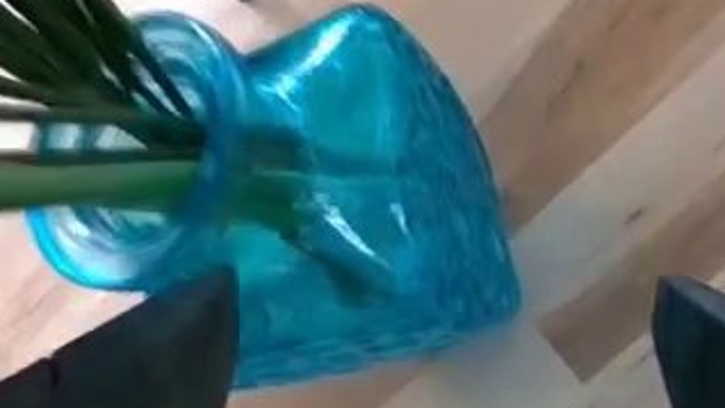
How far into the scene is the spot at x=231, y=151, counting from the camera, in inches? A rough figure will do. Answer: The spot at x=231, y=151 sits about 5 in away.
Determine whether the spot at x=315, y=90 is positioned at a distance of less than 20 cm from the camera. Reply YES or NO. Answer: YES
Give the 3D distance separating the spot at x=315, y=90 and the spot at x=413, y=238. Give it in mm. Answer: Just about 34 mm.
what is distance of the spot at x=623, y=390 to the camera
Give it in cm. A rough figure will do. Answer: Estimated at 19 cm.
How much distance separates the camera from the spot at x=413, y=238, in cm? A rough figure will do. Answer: Maybe 15 cm.
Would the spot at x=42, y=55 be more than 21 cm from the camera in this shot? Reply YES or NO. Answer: NO
